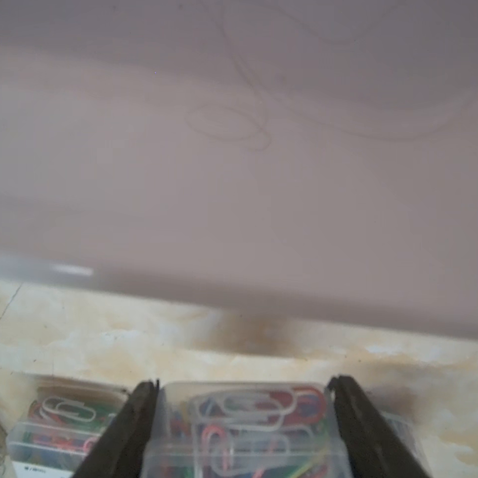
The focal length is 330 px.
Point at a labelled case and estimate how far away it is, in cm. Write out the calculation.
Location: (244, 454)
Endpoints: (145, 451), (346, 451)
Span in the image = 346 - 145 = 201 px
Physical span ≈ 4.5 cm
Depth = focal length × physical span / span in the image = 330 × 4.5 / 201 = 7.4 cm
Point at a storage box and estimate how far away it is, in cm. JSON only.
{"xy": [53, 438], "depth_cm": 16.1}
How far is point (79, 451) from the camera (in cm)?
16.2
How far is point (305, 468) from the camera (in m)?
0.07
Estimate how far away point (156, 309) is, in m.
0.15
